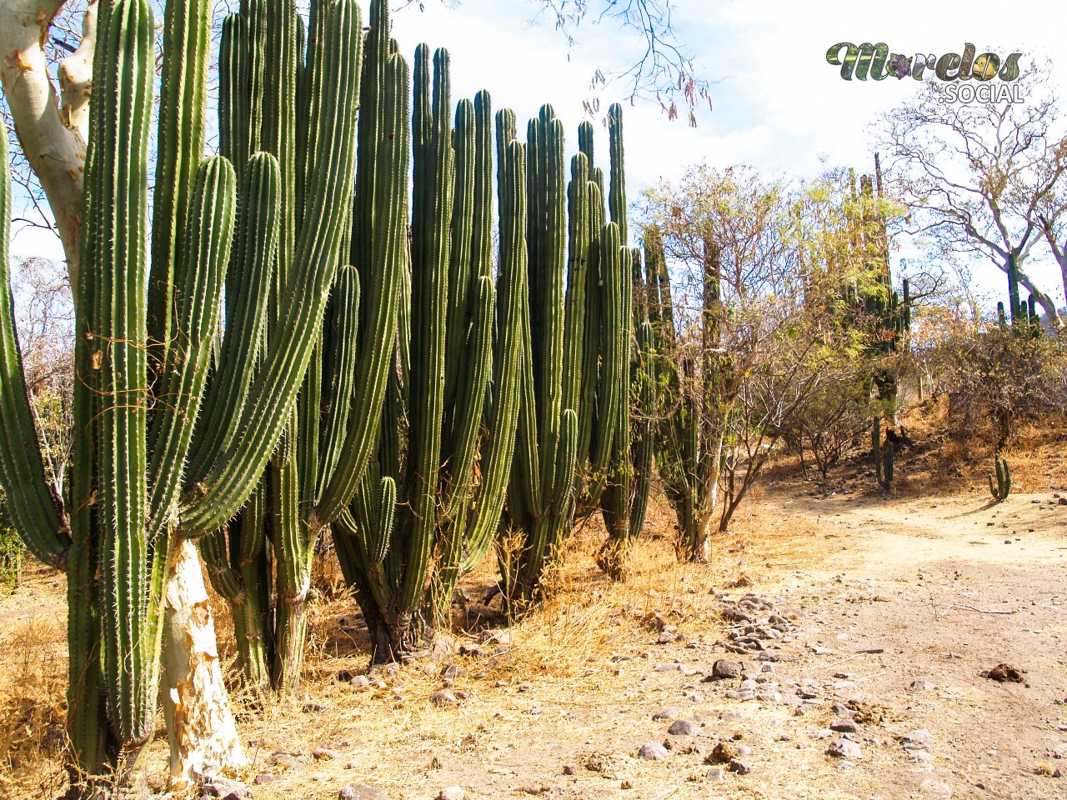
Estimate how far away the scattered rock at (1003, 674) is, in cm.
441.4
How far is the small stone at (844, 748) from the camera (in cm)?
349.0
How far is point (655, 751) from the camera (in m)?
3.592
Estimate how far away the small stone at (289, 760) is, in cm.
373.0
